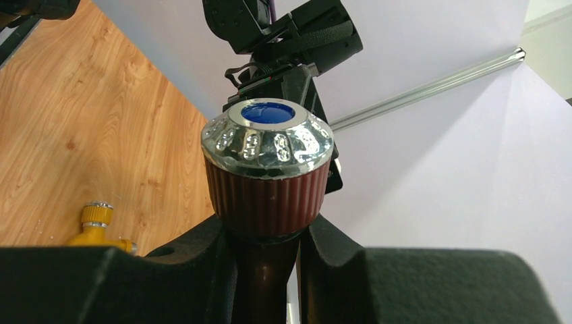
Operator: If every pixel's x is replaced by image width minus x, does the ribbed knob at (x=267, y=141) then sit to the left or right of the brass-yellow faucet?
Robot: left
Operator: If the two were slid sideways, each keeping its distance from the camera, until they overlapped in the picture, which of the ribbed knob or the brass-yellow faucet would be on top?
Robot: the ribbed knob
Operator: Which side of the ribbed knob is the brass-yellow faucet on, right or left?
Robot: left
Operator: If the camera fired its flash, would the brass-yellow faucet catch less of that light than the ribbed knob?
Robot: yes
